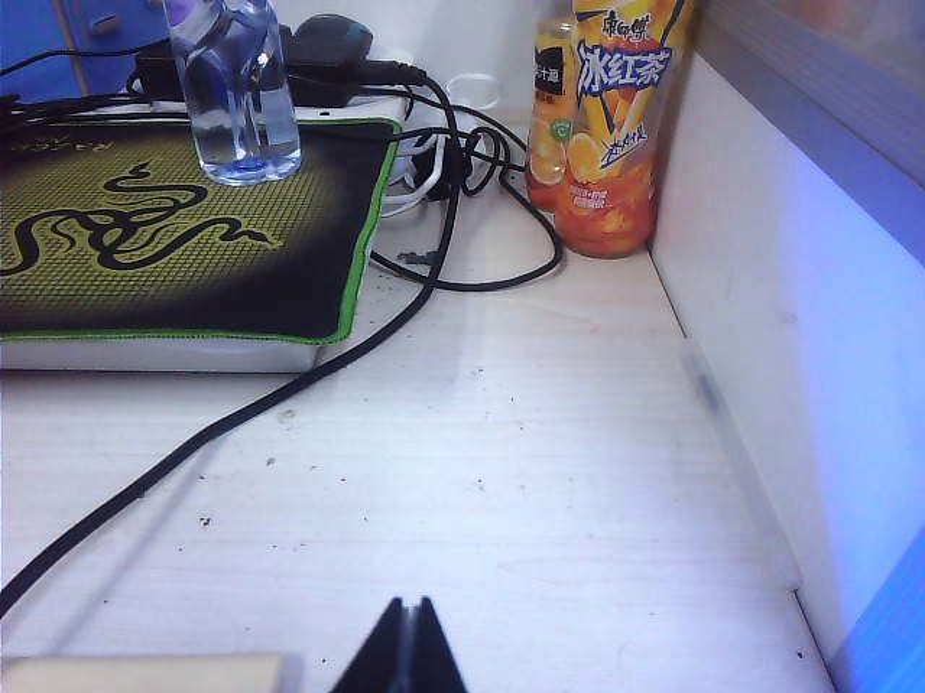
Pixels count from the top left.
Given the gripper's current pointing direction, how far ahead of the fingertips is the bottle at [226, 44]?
29.6cm
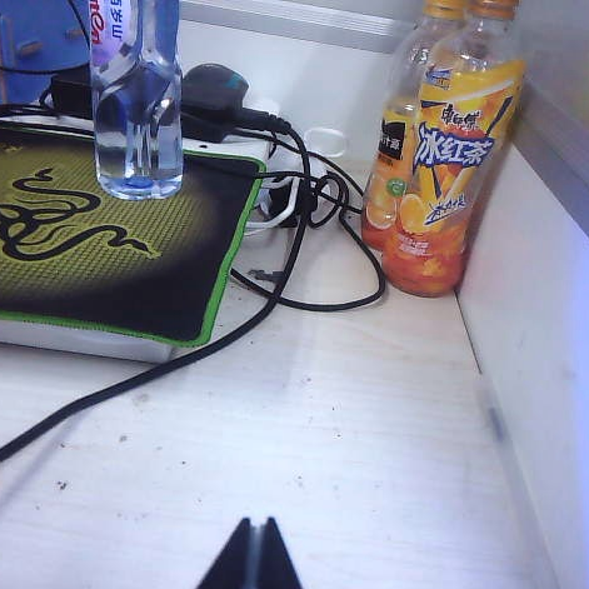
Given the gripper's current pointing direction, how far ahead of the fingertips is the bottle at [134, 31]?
29.7cm
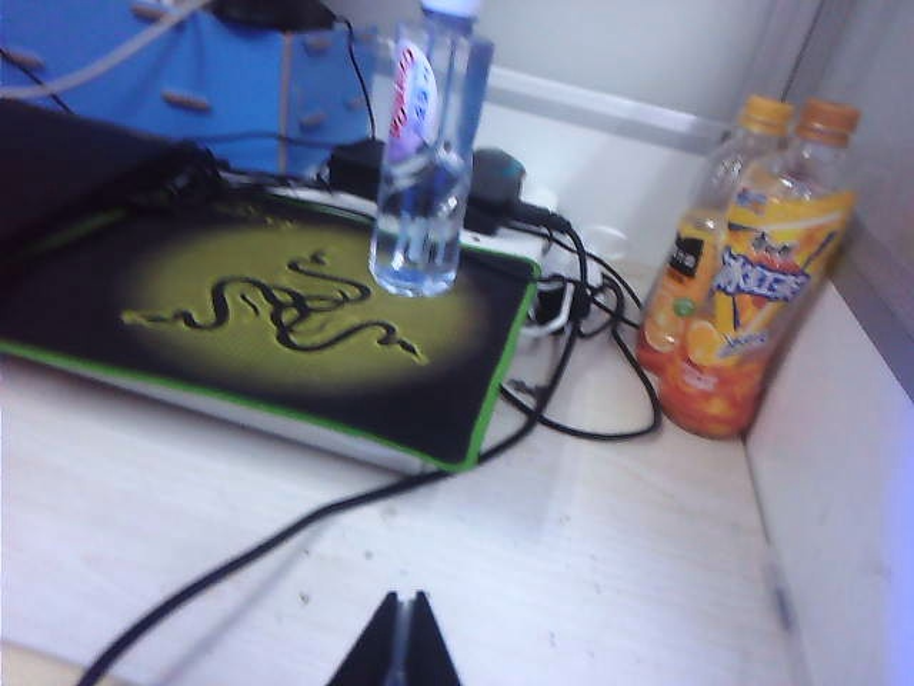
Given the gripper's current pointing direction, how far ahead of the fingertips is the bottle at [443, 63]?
31.3cm
